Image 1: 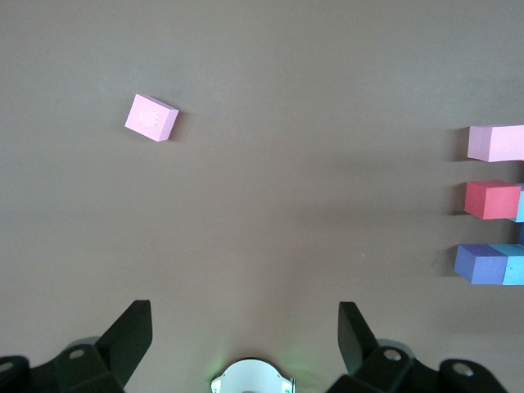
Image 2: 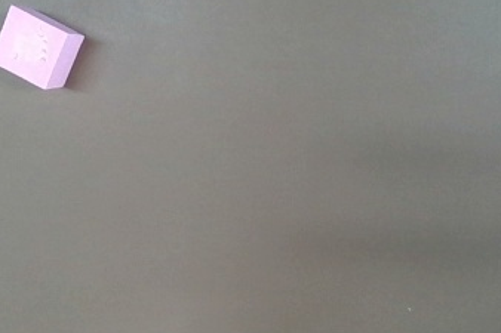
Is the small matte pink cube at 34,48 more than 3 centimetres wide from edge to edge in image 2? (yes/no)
Yes.
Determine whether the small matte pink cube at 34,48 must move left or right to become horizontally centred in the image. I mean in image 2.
Right.
